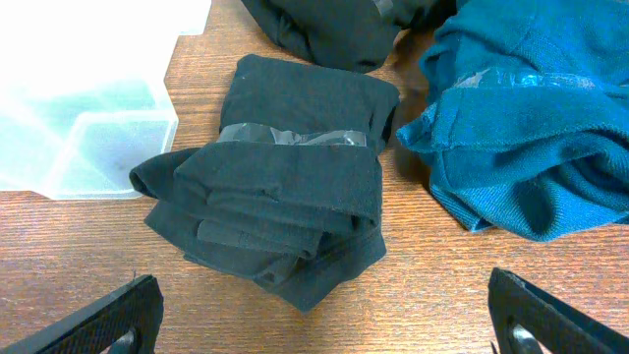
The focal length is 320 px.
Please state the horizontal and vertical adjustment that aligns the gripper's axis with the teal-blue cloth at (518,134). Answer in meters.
Go 0.101 meters right and 0.025 meters up.

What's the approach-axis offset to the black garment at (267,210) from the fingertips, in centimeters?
Close to 6.9 centimeters.

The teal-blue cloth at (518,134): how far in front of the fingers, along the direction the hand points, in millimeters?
About 79 millimeters.

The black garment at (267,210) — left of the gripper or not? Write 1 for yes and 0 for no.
1

